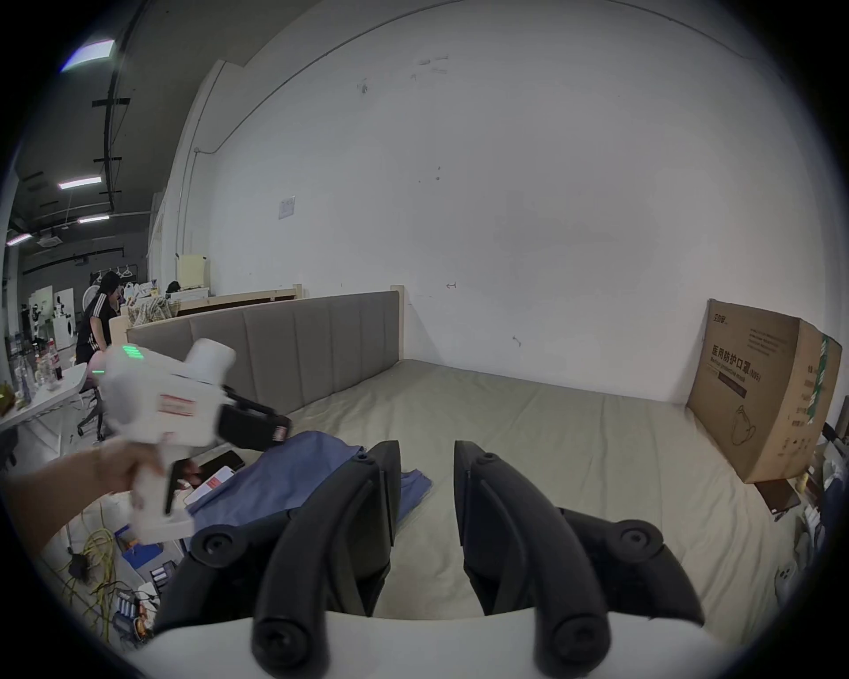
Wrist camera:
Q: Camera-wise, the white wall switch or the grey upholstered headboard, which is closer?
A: The grey upholstered headboard
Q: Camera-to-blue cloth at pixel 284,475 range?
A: 445 millimetres
